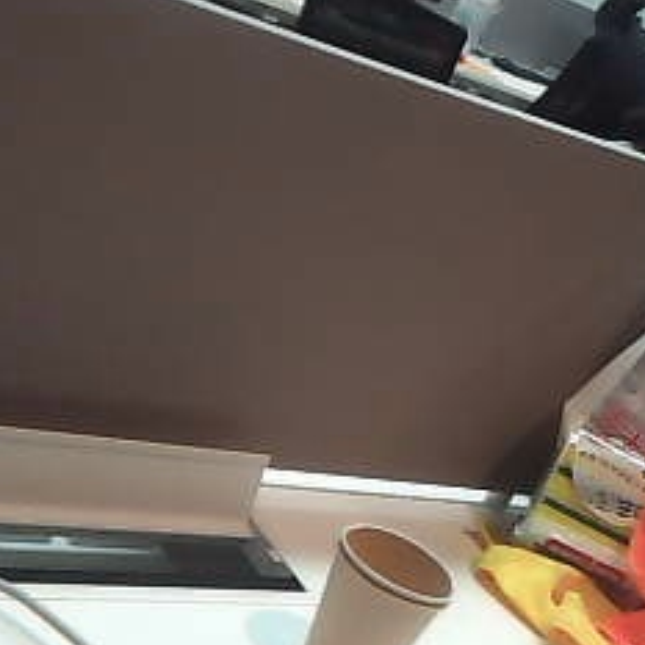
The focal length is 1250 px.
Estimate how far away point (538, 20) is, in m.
4.870
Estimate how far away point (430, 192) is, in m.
0.881
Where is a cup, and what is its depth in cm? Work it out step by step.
Location: (388, 588)
Edge pixels: (321, 603), (415, 635)
Size in pixels = sqrt((415 - 321)^2 + (635 - 603)^2) = 99 px
Real size: about 6.1 cm
Distance from the camera = focal length * real size / size in pixels = 1250 * 6.1 / 99 = 77.0 cm
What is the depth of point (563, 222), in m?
0.953
